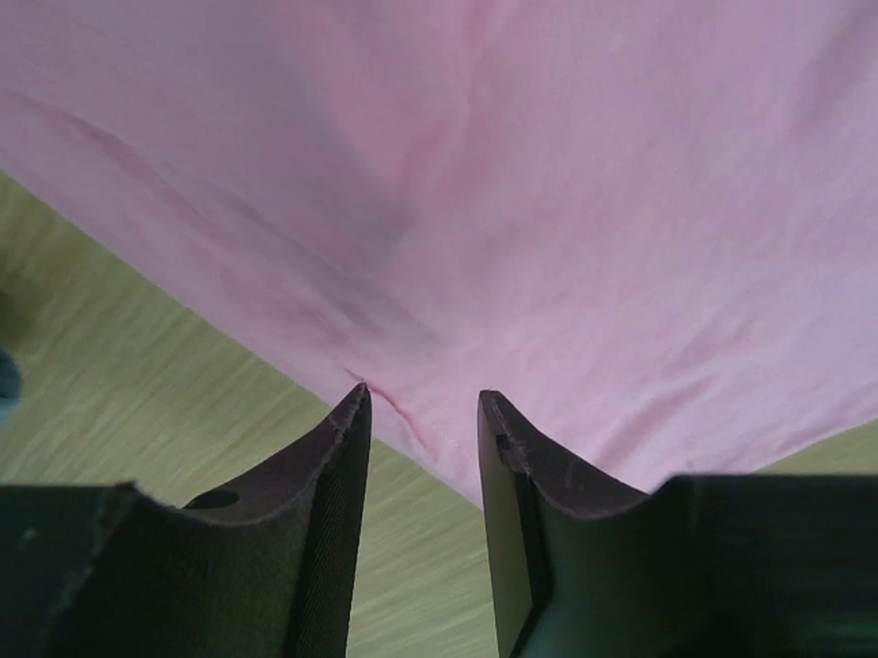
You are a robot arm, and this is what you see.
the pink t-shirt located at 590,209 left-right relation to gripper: right
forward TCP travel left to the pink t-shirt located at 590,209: 36 millimetres
